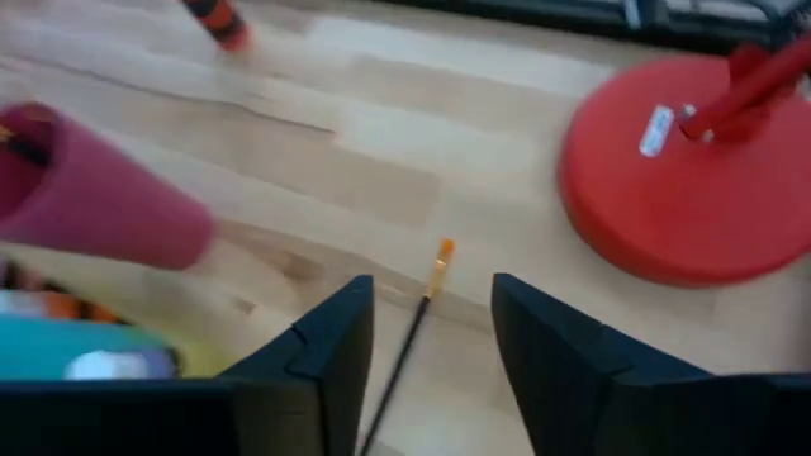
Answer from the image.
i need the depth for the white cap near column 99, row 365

19.2 cm

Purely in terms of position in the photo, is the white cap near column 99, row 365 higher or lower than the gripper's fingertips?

lower

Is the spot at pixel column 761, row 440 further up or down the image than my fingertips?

down

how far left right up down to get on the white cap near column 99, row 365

15.3 cm to the left, 7.4 cm down

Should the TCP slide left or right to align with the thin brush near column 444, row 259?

right

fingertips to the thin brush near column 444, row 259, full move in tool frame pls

1.7 cm to the right, 6.3 cm down, 15.4 cm forward

